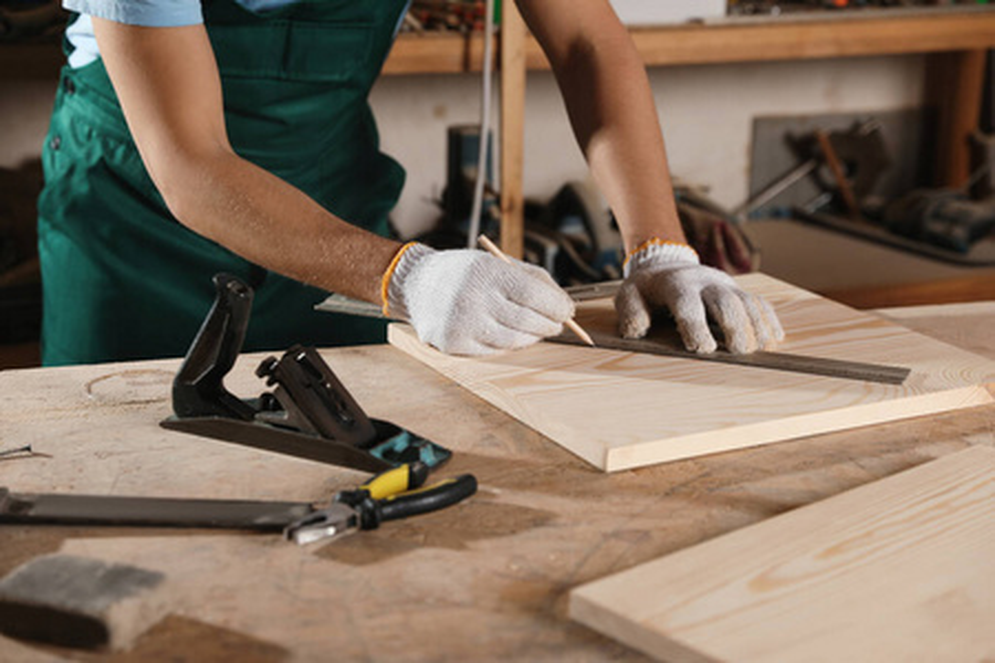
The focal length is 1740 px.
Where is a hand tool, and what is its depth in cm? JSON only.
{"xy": [682, 352], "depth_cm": 152.6}
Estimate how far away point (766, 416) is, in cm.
137.7
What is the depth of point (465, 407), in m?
1.443
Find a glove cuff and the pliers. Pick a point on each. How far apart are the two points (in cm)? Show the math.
Glove cuff: at (399, 279), depth ≈ 153.9 cm
Pliers: at (381, 502), depth ≈ 123.5 cm
Gap in the image plane ≈ 16.7 cm
Depth gap = 153.9 − 123.5 = 30.4 cm
Total distance = √(gap in the image plane² + depth gap²) = √(16.7² + 30.4²) = 34.7 cm
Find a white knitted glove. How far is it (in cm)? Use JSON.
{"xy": [474, 299], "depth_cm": 147.9}
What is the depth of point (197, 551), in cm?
119.7
